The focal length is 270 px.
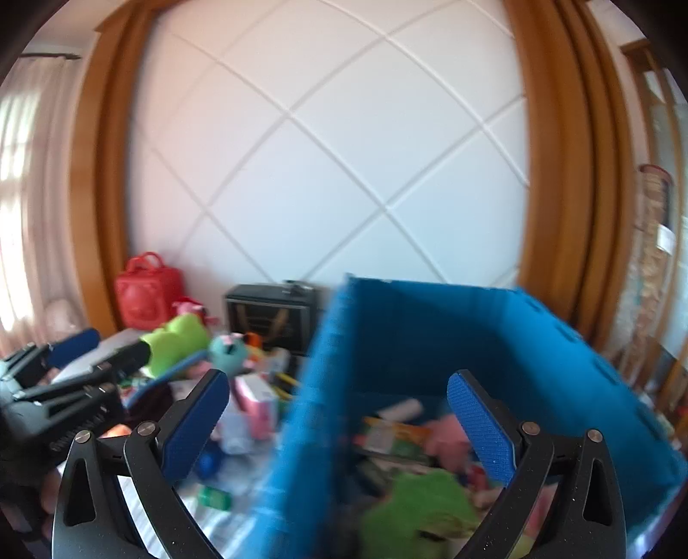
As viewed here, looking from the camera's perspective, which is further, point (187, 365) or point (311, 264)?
point (311, 264)

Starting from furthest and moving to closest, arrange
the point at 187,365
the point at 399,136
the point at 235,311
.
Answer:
1. the point at 235,311
2. the point at 399,136
3. the point at 187,365

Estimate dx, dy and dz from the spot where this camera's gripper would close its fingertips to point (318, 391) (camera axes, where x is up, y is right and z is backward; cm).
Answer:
(-4.4, -1.8, -8.2)

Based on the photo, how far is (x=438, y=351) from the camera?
558mm

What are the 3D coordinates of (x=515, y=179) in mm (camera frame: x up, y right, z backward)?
(345, 534, -619)

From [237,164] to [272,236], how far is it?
0.877 ft

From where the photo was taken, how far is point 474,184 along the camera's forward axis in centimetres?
65.1

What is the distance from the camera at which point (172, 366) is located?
1.679 feet

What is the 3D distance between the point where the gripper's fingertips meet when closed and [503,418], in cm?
8.0

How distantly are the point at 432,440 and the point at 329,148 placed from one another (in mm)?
751

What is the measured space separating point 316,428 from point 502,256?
77.6 cm

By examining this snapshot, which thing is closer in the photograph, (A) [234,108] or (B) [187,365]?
(B) [187,365]

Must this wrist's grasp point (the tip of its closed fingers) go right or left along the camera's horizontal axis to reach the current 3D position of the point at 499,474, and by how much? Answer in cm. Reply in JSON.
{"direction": "right", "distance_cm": 5.2}

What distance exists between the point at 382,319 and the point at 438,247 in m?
0.33

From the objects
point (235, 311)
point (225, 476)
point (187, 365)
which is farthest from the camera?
point (235, 311)

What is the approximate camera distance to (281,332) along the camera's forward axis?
73.8cm

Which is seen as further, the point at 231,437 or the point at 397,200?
the point at 397,200

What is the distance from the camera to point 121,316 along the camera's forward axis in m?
0.88

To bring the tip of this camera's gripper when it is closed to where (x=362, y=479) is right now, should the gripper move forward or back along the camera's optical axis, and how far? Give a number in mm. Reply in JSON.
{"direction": "forward", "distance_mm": 240}

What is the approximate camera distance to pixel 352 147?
2.189 feet

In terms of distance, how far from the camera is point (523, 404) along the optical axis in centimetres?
37.3

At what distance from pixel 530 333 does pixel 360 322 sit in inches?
13.94

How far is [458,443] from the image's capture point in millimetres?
360

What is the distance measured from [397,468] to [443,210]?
65.3 centimetres

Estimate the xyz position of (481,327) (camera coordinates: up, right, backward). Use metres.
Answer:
(-0.074, 0.318, -0.533)

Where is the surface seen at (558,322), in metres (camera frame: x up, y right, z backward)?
(-0.048, 0.368, -0.331)

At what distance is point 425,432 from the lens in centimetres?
42.5
